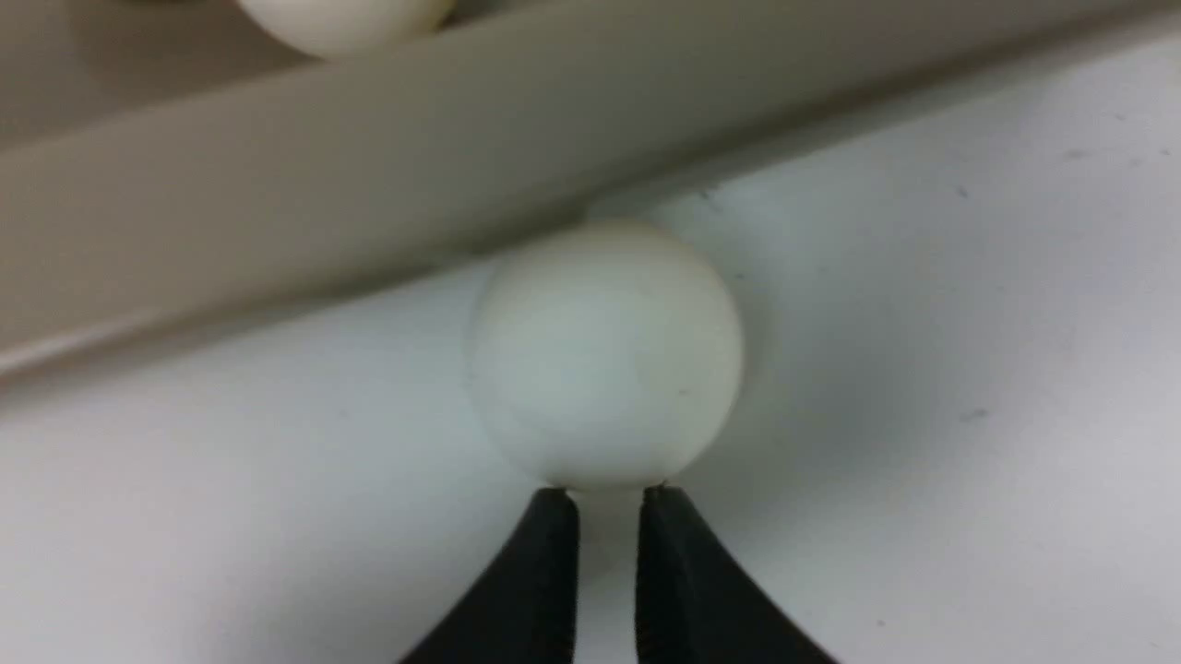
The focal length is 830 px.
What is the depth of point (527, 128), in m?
0.15
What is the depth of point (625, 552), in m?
0.13
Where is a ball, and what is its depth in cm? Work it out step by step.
Position in the image: (604, 344)
Edges: (469, 361), (743, 351)
Apparent size = √((743 - 469)² + (361 - 351)²) = 274 px
Physical size ≈ 4.6 cm
Distance = focal length × physical size / apparent size = 830 × 4.6 / 274 = 13.9 cm
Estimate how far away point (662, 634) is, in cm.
9.6
